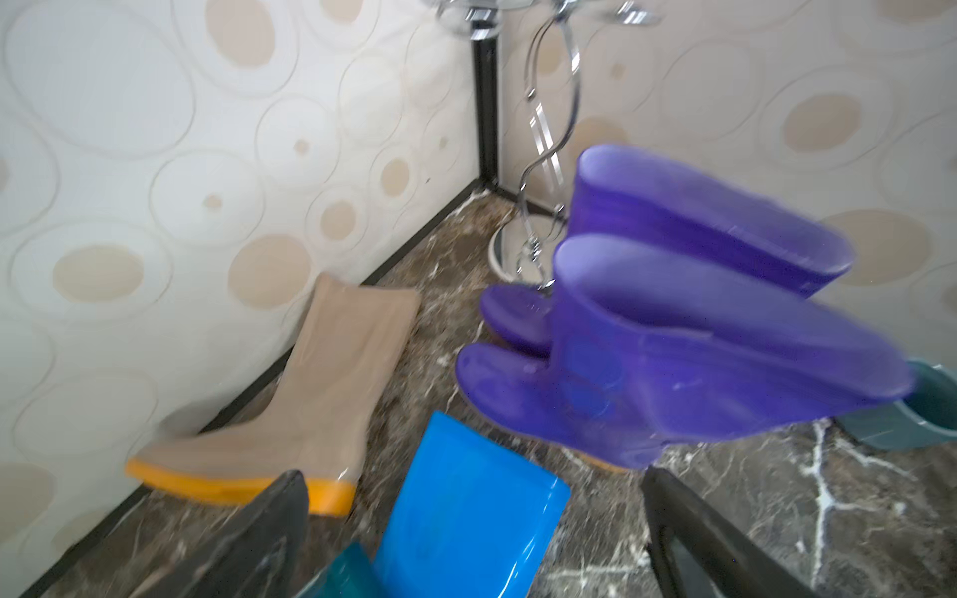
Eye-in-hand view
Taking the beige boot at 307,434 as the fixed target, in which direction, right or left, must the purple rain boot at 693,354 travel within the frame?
Left
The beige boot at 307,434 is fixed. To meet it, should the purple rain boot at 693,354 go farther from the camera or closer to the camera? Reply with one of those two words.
Farther
